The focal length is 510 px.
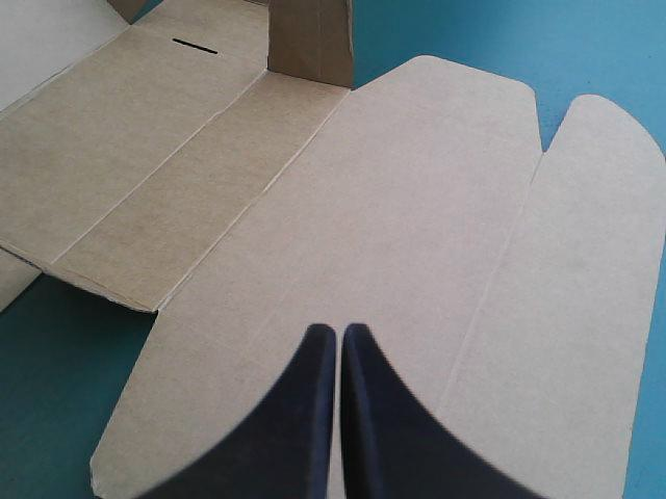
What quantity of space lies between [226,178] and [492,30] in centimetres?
35.0

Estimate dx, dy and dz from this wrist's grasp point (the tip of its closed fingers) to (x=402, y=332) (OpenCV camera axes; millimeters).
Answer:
(44, 37, 210)

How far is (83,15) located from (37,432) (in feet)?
1.40

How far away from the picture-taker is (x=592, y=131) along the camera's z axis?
460 millimetres

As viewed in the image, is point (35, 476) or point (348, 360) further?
point (35, 476)

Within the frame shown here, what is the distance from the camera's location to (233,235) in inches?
15.10

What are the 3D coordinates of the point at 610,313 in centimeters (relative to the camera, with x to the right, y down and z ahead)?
(18.4, 5.8, 34.2)

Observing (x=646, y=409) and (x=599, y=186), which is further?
(x=599, y=186)

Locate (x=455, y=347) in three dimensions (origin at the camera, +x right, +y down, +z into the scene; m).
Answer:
(0.078, 0.078, 0.326)

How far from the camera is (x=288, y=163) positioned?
43.5cm

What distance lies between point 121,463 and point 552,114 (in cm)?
43.9

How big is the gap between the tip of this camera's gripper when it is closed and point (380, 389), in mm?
34

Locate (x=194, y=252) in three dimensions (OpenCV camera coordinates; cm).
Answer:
(-10.0, 2.0, 37.4)

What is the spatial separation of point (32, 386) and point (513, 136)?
40.9 cm

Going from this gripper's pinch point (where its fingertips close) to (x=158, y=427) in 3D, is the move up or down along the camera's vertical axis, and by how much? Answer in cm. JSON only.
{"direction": "down", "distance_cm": 8.3}

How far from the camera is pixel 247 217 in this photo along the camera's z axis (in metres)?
0.40

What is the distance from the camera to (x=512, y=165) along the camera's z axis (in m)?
0.43

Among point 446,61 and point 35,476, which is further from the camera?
point 446,61

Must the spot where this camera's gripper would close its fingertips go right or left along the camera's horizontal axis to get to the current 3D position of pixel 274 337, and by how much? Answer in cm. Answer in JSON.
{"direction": "left", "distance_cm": 3.8}

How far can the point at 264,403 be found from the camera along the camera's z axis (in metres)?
0.08

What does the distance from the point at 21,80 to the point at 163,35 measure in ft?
0.49

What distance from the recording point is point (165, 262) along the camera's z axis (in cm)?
36.7

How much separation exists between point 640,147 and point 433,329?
266 millimetres

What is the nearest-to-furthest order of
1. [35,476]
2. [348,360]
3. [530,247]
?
[348,360], [35,476], [530,247]

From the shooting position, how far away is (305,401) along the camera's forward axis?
3.32 inches

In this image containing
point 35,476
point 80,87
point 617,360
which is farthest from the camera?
point 80,87

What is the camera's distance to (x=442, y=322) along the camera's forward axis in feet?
1.11
